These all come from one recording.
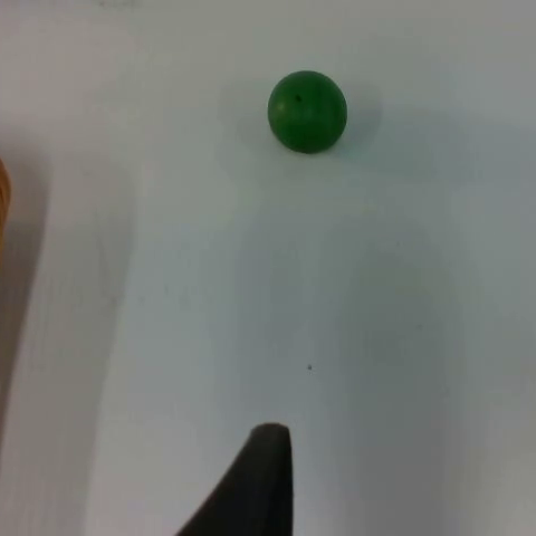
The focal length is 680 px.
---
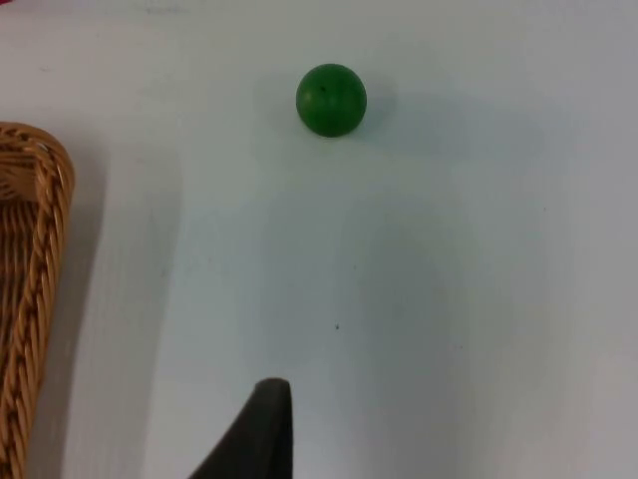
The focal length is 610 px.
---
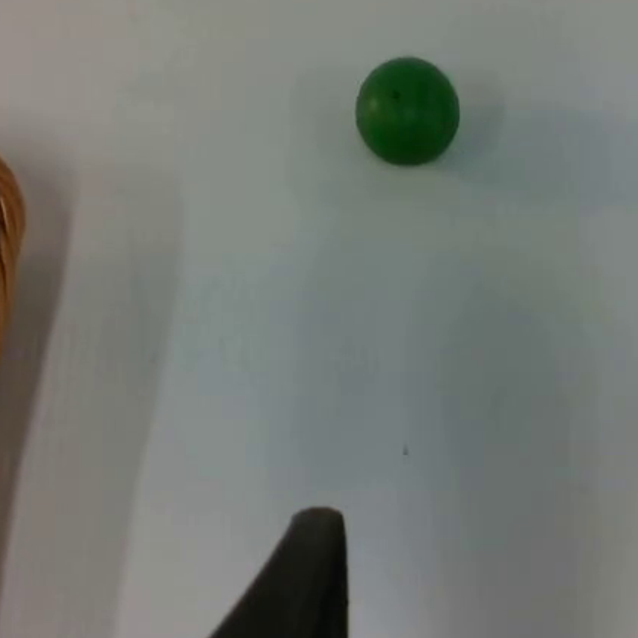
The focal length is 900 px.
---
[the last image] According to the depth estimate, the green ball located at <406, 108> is 37 cm from the camera.
